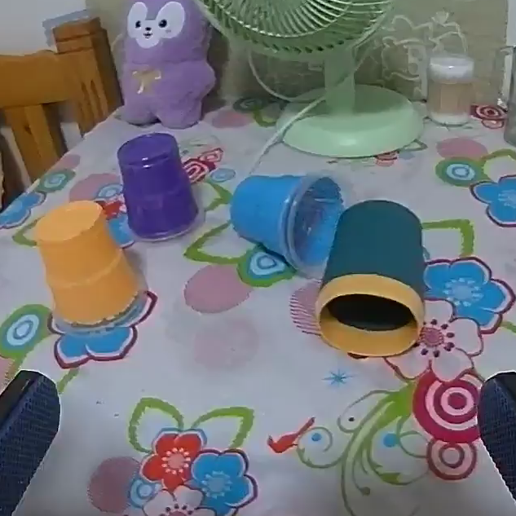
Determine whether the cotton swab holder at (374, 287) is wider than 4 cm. Yes.
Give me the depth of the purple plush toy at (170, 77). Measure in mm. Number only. 601
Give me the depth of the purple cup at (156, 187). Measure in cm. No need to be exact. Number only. 41
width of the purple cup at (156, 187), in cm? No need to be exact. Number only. 6
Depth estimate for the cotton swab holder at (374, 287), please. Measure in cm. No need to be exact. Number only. 28
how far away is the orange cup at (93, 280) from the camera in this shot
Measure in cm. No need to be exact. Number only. 33
